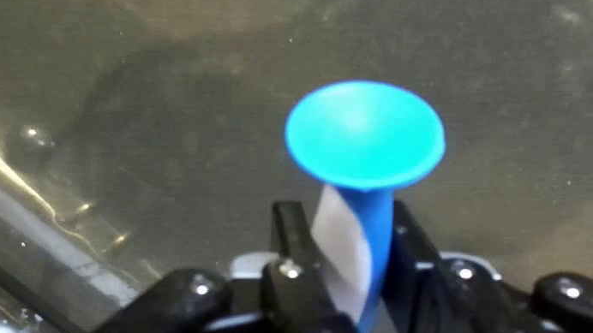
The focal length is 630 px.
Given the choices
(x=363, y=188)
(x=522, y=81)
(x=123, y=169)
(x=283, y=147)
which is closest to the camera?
(x=363, y=188)

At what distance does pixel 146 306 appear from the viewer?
0.360 feet

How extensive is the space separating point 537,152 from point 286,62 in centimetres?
10.3

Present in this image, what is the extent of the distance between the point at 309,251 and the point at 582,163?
0.15m

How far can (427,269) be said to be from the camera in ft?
0.45

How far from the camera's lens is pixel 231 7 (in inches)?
10.31

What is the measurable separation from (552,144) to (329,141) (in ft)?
0.44

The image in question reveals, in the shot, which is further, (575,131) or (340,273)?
(575,131)

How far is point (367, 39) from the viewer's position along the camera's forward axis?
25.3 cm

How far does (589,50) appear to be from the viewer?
0.773 feet

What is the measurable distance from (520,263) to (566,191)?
3.4 cm

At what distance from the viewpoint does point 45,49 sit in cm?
28.9

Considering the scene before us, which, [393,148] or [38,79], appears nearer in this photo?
[393,148]

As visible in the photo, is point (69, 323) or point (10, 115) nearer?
point (10, 115)

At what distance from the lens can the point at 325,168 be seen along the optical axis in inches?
5.47

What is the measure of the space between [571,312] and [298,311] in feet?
0.17

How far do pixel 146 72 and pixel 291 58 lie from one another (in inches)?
2.67

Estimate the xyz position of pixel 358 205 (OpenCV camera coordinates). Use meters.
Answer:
(0.014, 0.009, 0.143)

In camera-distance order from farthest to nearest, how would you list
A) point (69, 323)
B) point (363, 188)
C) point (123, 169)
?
1. point (69, 323)
2. point (123, 169)
3. point (363, 188)

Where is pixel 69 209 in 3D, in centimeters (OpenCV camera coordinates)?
(-11.6, 2.2, 31.2)

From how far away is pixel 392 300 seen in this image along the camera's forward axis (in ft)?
0.51

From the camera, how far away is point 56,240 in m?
0.32

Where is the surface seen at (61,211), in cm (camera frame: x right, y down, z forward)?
(-12.1, 2.3, 31.4)
